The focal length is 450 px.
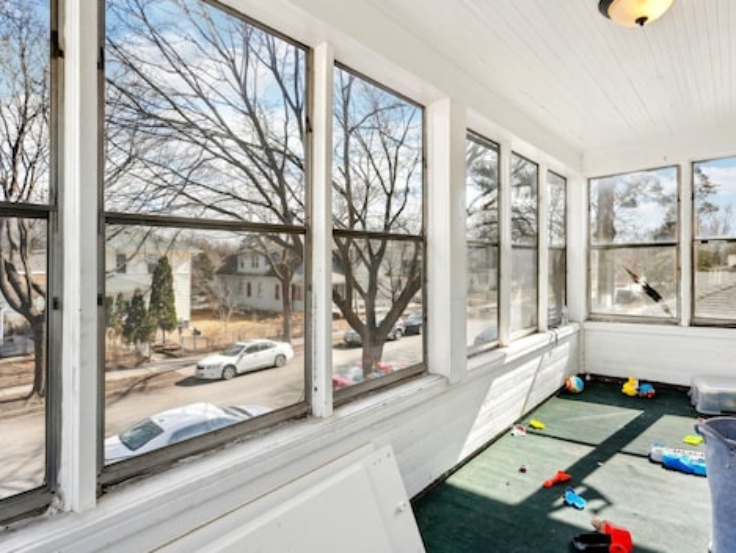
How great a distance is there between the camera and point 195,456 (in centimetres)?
178

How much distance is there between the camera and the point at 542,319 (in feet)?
15.2

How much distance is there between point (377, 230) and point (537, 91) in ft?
6.33

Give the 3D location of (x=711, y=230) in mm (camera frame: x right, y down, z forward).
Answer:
(3703, -503, 4689)

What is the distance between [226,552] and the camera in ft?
5.03

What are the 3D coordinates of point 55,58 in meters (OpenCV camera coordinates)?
(-0.98, -0.68, 1.43)

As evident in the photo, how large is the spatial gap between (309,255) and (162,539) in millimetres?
1246

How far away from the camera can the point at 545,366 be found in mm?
4453

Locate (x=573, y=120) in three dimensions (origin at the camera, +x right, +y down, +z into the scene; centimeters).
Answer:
(198, -151, 420)

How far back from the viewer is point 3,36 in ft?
4.40

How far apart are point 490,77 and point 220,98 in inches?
84.7

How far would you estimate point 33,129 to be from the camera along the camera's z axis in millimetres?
1410

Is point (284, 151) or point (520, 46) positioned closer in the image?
point (284, 151)

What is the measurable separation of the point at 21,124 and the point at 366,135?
5.46 ft

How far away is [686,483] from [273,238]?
297 cm

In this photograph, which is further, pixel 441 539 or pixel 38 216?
pixel 441 539

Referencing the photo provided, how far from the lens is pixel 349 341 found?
8.19ft

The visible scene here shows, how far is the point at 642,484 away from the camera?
9.29 feet

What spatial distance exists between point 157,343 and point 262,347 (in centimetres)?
47

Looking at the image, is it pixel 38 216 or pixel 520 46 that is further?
pixel 520 46

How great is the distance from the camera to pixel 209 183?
1.84 meters

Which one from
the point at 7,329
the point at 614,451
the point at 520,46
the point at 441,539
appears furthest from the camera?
the point at 614,451

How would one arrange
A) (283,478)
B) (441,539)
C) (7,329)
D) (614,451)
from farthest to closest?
(614,451), (441,539), (283,478), (7,329)
